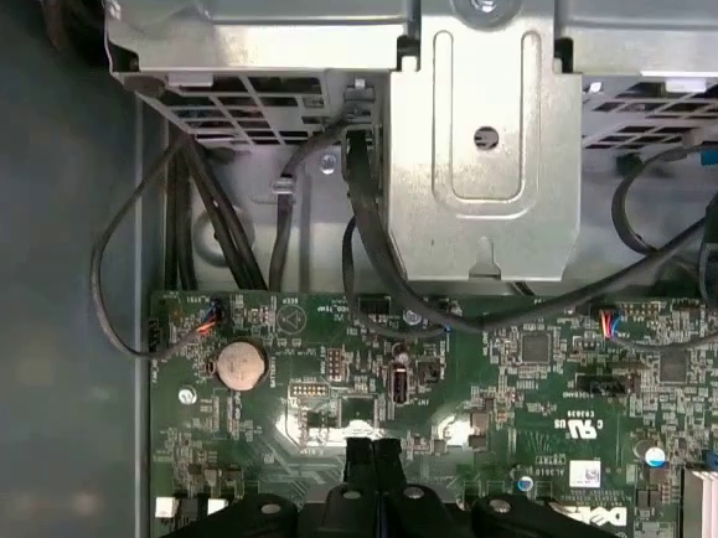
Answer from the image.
**Compared with the point at x=688, y=187, is the metal drive cage at x=484, y=150 farther from the camera? Write 1 for yes and 0 for no.**
0

**Estimate depth: the coin battery at x=242, y=365. Report lengths in centimetres. Reply in plain English.**
The distance from the camera to the coin battery at x=242, y=365 is 20.0 cm.

**how far away is the point at x=654, y=68 from the camera in this shot
Report lengths in centimetres. Reply in plain English.**
Measured from the camera, the point at x=654, y=68 is 12.7 cm away.

**What depth would a depth sensor at the camera report for the point at x=191, y=427? Report lengths in centimetres. Reply in plain English.**
The distance from the camera to the point at x=191, y=427 is 20.6 cm.

